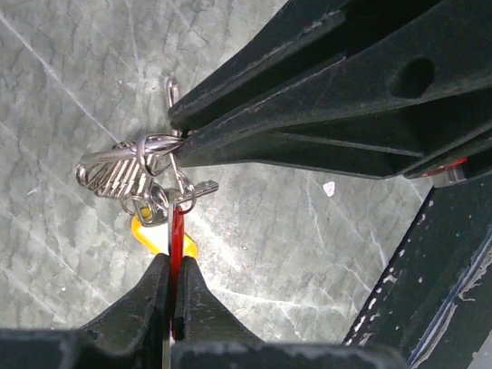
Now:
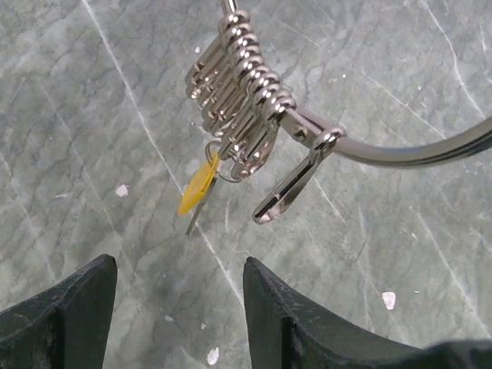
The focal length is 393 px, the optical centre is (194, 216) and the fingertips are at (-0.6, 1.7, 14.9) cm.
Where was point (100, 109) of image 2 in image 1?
[29, 98]
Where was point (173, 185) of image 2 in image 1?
[121, 149]
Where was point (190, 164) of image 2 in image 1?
[131, 125]
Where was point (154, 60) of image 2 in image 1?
[59, 20]
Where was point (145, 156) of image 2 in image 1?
[88, 132]
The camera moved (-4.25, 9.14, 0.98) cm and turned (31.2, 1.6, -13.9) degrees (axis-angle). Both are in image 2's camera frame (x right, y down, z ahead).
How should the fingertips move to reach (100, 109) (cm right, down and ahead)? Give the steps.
In image 1: (29, 98)
Lens distortion: small
Corrected for the turn = (29, 98) rotated by (-31.2, -1.6, 13.9) degrees = (29, 278)
Shift in y = 278 - 109 = 169 px
Pixels from centre = 278 - 216 = 62 px
Depth = (focal length * move down - pixels from centre * move ahead) / shift = (393 * 9.14 - 62 * 0.98) / 169 = (3592.02 - 60.76) / 169 = 3531.26 / 169 = 20.9 cm
Right of the camera = (x - centre x) * depth / focal length = (100 - 194) * 20.9 / 393 = -5.0 cm
Down from the camera = (y - centre y) * depth / focal length = (109 - 216) * 20.9 / 393 = -5.7 cm
From the fingertips = (right, down, depth) - fingertips = (-5.0, -5.7, 20.9) - (-0.6, 1.7, 14.9) = (-4.4, -7.4, 6.0) cm
Between the fingers? no
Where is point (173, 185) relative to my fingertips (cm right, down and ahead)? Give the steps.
In image 1: (121, 149)
Lens distortion: small
Corrected for the turn = (121, 149) rotated by (-31.2, -1.6, 13.9) degrees = (98, 350)
Shift in y = 350 - 185 = 165 px
Pixels from centre = 350 - 216 = 134 px
Depth = (focal length * move down - pixels from centre * move ahead) / shift = (393 * 9.14 - 134 * 0.98) / 165 = (3592.02 - 131.32) / 165 = 3460.7 / 165 = 21.0 cm
Right of the camera = (x - centre x) * depth / focal length = (173 - 194) * 21.0 / 393 = -1.1 cm
Down from the camera = (y - centre y) * depth / focal length = (185 - 216) * 21.0 / 393 = -1.7 cm
From the fingertips = (right, down, depth) - fingertips = (-1.1, -1.7, 21.0) - (-0.6, 1.7, 14.9) = (-0.5, -3.4, 6.1) cm
Between the fingers? no
